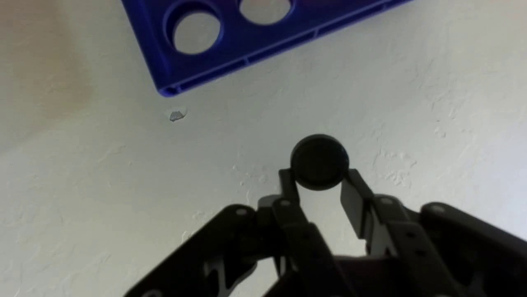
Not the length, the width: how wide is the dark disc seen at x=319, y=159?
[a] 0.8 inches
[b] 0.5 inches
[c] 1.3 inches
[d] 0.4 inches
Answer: c
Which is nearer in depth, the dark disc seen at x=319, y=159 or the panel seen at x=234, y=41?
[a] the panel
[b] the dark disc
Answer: a
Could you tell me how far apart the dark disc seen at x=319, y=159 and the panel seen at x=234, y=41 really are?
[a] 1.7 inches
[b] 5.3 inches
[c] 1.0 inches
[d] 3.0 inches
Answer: d
